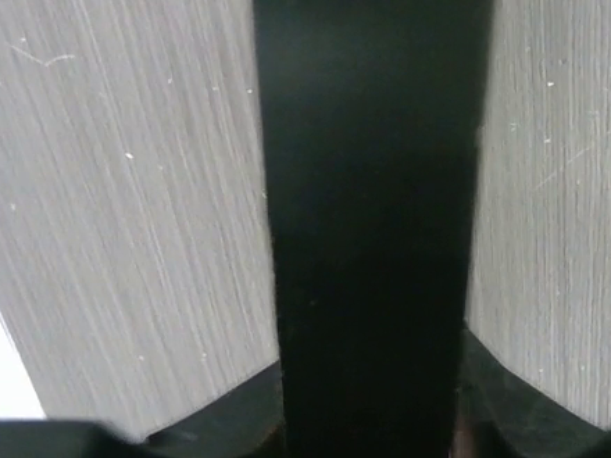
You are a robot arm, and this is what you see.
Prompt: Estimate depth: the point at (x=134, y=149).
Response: 489 millimeters

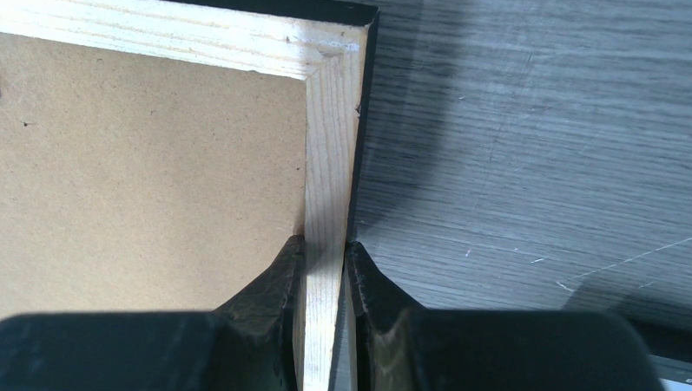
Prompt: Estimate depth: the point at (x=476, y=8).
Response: 94 millimeters

